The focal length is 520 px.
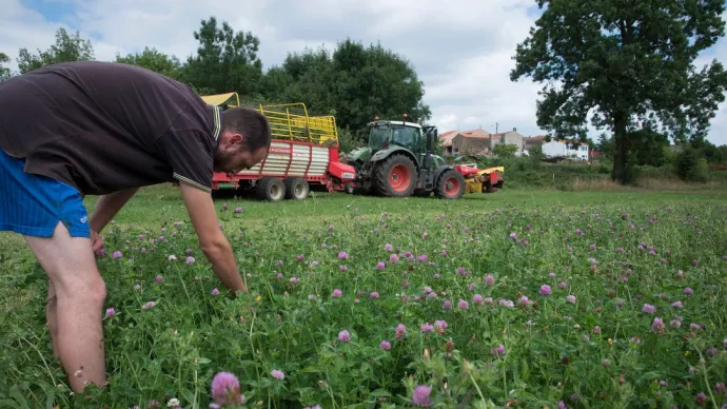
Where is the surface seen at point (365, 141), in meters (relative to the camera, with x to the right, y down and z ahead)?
(0.10, -4.03, 33.22)

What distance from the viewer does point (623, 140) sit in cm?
3022

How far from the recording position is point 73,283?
2.07 meters

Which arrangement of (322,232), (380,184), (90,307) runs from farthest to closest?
(380,184)
(322,232)
(90,307)

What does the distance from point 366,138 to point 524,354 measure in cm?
3345

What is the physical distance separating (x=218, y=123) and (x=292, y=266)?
3.74 feet

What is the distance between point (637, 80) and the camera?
2761 centimetres

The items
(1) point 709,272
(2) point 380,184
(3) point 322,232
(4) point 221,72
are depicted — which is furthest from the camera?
(4) point 221,72

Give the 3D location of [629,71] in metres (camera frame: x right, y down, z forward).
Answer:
(13.95, -6.99, 27.08)

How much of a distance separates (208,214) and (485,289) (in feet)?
4.27

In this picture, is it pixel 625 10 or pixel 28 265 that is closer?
pixel 28 265

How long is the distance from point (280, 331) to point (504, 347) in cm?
88

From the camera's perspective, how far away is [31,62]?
3039cm

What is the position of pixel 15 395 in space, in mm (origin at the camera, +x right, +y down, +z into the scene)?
(-1249, 686, 1853)

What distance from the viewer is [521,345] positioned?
6.30ft

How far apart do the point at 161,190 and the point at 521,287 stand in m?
14.7

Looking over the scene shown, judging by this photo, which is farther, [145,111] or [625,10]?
[625,10]

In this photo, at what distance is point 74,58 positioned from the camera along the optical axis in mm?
30844

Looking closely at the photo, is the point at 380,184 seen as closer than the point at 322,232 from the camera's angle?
No

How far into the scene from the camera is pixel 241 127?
2586mm

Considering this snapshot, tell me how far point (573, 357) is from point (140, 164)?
2.04 metres

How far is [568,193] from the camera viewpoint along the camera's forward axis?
22.6 metres

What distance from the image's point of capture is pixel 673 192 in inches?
959
